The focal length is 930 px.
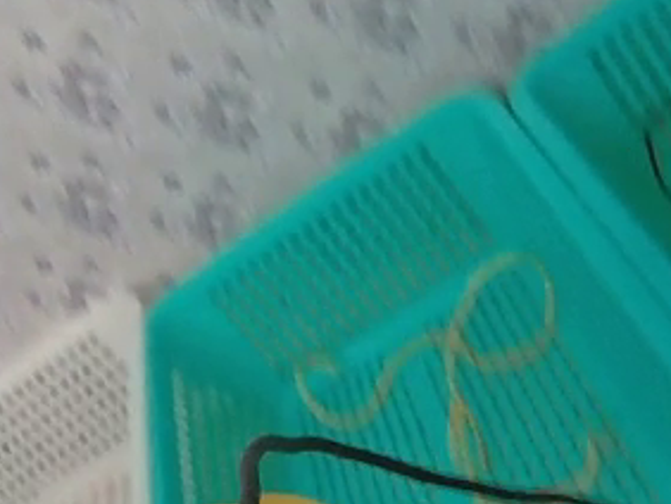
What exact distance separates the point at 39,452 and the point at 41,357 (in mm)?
81

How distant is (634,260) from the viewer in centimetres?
40.3

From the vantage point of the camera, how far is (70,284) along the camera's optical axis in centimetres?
64.3

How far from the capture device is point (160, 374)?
55.1 centimetres

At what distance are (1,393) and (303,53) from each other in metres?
0.323

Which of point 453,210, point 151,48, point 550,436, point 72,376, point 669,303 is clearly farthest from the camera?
point 72,376

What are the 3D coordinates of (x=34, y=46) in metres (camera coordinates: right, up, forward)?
(-0.176, 0.120, 0.524)

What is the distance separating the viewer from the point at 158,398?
534 mm

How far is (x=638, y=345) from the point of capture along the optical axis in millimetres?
402

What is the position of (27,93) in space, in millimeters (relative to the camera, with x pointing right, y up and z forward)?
(-186, 96, 543)

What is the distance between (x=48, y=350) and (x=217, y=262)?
0.489 feet

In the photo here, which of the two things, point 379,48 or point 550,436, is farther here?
point 379,48

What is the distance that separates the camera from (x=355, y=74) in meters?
0.559

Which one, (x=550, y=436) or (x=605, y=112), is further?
(x=605, y=112)

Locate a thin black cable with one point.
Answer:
(479, 483)

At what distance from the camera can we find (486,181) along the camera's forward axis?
1.831 ft

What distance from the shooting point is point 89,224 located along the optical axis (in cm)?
61.2

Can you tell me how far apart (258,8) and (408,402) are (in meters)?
0.247
